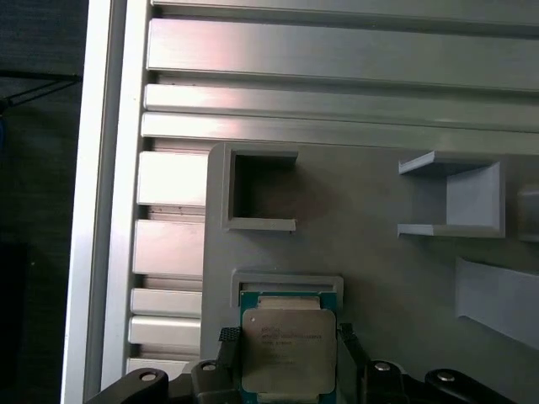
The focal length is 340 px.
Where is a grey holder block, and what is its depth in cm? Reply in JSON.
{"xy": [470, 199], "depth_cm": 16.6}
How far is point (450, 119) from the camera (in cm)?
19.6
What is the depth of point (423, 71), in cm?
19.6
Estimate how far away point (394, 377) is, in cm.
10.3
